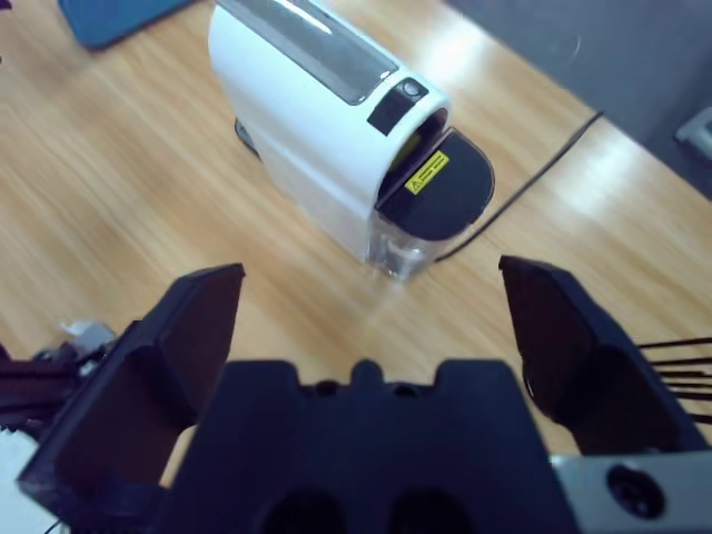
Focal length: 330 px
Depth check: which is nearer the camera, point (387, 247) or point (80, 118)?
point (387, 247)
Is point (418, 325) at less than 0.26 meters from the camera?
no
the depth at point (225, 48)?
0.266 meters
Depth of point (549, 276) from the viewer?
0.092 meters
Tell me: point (565, 357) or point (97, 100), which is nearer the camera?
point (565, 357)
